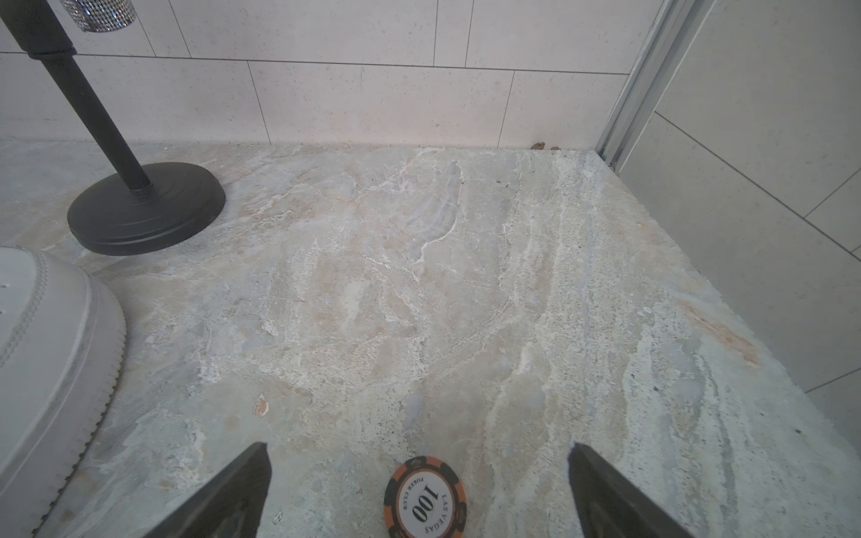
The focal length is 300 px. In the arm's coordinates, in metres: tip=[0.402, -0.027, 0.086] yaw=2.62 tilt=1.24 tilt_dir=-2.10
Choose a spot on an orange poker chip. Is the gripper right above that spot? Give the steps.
Orange poker chip: pixel (424, 498)
Where the gripper would land: (413, 509)
Error right in the image ≈ 0.006 m
Error up in the image ≈ 0.004 m
Image right, in the arm's axes = (cos(yaw), sin(yaw)) = (cos(2.62), sin(2.62)) = (-0.867, 0.498)
Image up, in the arm's axes = (-sin(yaw), cos(yaw)) = (-0.498, -0.867)
Move = error right × image right + error up × image up = 0.006 × (-0.867, 0.498) + 0.004 × (-0.498, -0.867) = (-0.007, 0.000) m
Target = tip + move = (0.402, -0.027) + (-0.007, 0.000) = (0.395, -0.027) m
Length of the move = √((-0.007)² + 0.000²) = 0.007 m
Lined up (within 0.02 m)? 0.007 < 0.02, so yes
